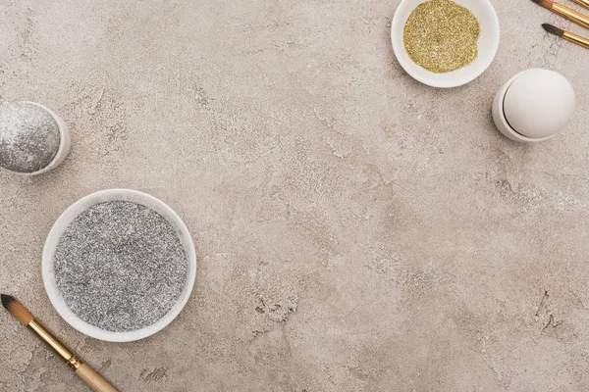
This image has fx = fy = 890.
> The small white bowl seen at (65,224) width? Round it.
9 centimeters
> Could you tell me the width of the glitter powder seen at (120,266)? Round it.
8 centimeters
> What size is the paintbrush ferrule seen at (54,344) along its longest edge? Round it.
4 centimeters
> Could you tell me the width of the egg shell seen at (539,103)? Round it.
4 centimeters
